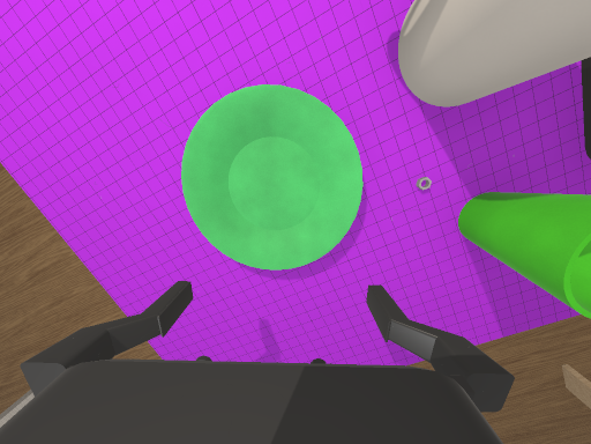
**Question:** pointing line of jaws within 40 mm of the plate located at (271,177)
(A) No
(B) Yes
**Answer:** A

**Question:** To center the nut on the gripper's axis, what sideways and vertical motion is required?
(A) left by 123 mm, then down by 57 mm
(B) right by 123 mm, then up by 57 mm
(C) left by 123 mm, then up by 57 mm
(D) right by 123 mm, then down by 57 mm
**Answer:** B

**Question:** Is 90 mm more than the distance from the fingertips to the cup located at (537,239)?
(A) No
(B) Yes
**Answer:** A

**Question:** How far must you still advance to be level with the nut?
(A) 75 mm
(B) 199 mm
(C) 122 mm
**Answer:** A

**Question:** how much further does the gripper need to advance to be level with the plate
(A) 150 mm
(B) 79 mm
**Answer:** B

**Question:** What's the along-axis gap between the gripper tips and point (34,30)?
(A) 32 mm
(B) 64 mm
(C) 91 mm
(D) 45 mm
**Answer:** C

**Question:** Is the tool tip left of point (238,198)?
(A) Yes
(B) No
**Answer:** B

